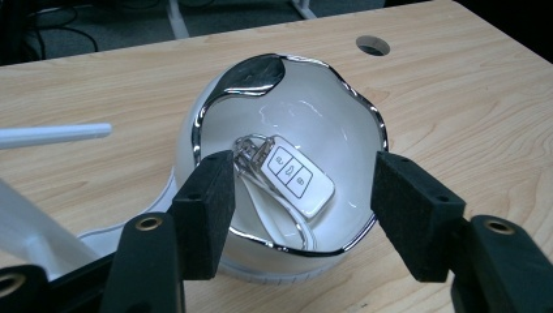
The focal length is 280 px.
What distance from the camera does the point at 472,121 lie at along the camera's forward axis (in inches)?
12.92

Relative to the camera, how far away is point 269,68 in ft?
0.513

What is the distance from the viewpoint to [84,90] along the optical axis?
291 millimetres

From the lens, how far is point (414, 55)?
396mm

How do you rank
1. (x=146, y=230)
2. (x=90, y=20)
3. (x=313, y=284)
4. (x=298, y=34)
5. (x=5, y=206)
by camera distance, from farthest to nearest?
1. (x=90, y=20)
2. (x=298, y=34)
3. (x=313, y=284)
4. (x=5, y=206)
5. (x=146, y=230)

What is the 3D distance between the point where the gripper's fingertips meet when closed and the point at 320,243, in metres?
0.089

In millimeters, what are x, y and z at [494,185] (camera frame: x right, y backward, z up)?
(215, -277, -29)

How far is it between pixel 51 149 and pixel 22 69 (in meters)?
0.124

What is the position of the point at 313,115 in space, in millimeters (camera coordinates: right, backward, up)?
(28, -214, 31)

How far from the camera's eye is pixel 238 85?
0.146 meters

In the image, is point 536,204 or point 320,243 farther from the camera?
point 536,204

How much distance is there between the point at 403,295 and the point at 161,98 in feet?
0.933

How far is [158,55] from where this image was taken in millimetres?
335

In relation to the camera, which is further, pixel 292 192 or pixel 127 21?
pixel 127 21

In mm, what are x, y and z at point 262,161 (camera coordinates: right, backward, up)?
(-10, -210, -3)

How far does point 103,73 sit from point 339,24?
0.325m

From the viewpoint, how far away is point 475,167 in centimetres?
28.8

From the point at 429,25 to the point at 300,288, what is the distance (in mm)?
458

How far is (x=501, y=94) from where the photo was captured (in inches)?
14.39

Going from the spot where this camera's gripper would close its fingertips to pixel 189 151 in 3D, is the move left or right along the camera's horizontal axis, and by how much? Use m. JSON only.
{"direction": "left", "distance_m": 0.051}

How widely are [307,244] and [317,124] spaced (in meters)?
0.089

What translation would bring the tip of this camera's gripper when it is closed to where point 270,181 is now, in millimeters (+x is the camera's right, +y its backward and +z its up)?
(-14, -92, -11)

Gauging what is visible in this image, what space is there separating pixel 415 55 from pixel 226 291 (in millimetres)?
386

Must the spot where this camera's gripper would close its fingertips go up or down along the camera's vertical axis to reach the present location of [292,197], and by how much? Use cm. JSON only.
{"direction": "down", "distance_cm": 2.2}

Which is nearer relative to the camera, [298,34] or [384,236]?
[384,236]

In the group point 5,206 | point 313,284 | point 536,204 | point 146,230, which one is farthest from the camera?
point 536,204

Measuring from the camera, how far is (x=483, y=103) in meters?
0.351
